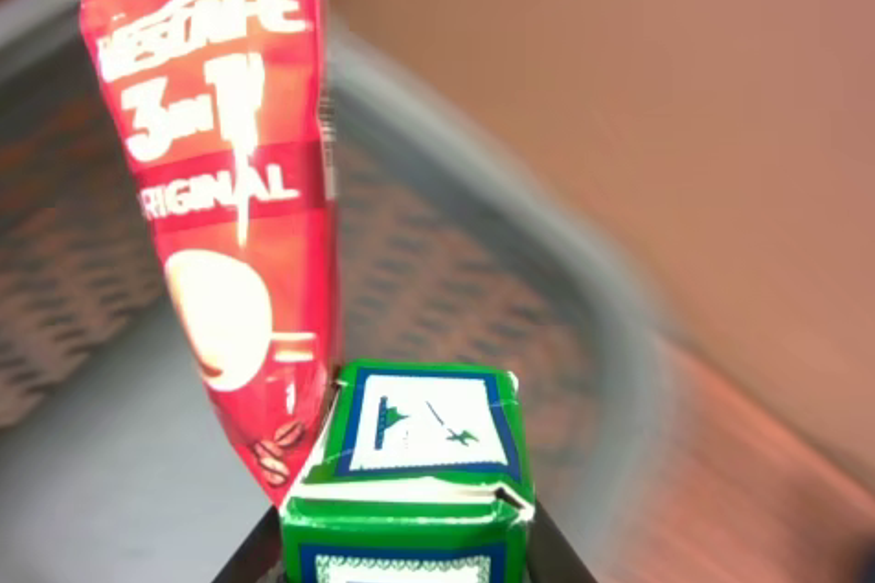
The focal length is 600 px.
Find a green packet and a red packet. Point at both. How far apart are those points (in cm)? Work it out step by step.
Green packet: pixel (410, 502), depth ≈ 7.0 cm
Red packet: pixel (201, 37), depth ≈ 7.1 cm
Gap across the image ≈ 6.1 cm
Depth gap = 7.1 - 7.0 = 0.1 cm
Straight-line distance = √(gap across the image² + depth gap²) = √(6.1² + 0.1²) = 6.1 cm
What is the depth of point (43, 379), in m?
0.374
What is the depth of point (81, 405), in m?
0.400
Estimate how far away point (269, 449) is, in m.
0.080
